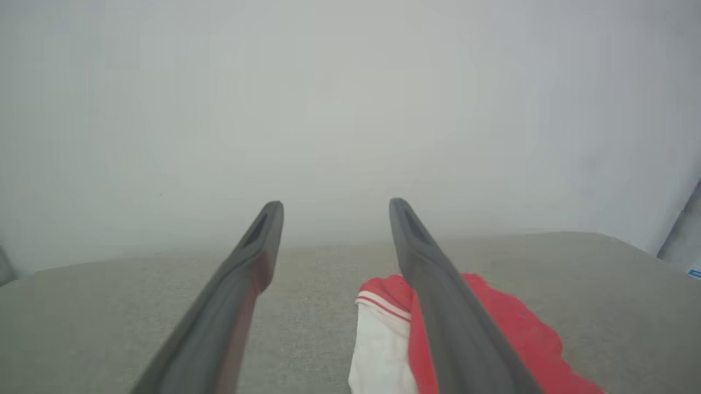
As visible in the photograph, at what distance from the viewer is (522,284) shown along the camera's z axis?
0.373 meters

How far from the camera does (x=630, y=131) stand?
0.689 metres

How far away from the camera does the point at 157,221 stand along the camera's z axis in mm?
525

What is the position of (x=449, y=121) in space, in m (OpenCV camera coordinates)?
(0.216, -0.146, 0.574)

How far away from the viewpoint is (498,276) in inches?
15.20

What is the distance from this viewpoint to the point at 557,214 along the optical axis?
0.735 m

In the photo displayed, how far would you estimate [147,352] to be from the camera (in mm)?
249

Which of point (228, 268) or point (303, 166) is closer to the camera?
point (228, 268)

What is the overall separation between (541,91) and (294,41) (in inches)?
21.55

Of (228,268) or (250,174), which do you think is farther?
(250,174)

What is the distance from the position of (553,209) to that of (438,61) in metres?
0.535

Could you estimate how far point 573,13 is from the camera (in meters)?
0.546

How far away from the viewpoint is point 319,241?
0.609 meters

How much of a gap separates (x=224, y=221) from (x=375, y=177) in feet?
1.080

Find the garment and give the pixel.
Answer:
(510,323)

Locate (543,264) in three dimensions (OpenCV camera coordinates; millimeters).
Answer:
(313, 121, 423)

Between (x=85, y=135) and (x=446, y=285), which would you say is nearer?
(x=446, y=285)

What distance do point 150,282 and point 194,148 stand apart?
0.246 meters
